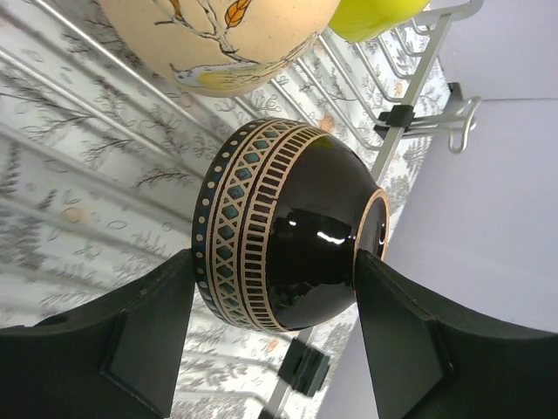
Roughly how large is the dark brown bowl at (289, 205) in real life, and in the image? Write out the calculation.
Real span ≈ 9.1 cm
Opposite edges: (277, 331), (303, 123)
Span in pixels = √((303 − 277)² + (331 − 123)²) = 210 px
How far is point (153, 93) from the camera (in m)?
0.195
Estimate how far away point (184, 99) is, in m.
0.210
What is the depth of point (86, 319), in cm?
7.5
